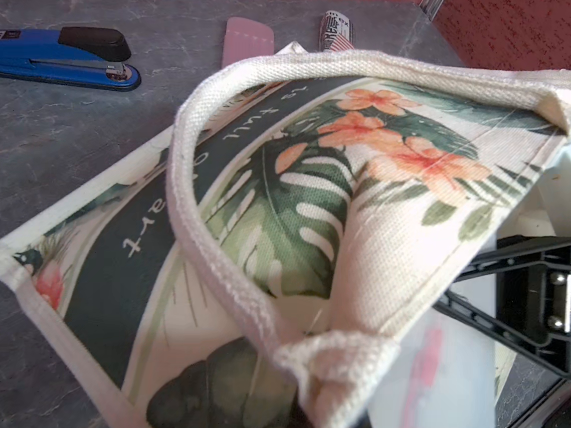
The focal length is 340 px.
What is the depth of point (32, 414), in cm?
25.4
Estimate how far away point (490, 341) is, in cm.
19.0
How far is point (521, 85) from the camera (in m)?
0.157
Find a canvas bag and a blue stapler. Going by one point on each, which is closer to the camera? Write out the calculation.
Canvas bag: at (404, 203), depth ≈ 10.5 cm
Blue stapler: at (76, 54), depth ≈ 38.2 cm
Depths: 10.5 < 38.2
Closer to the camera: canvas bag
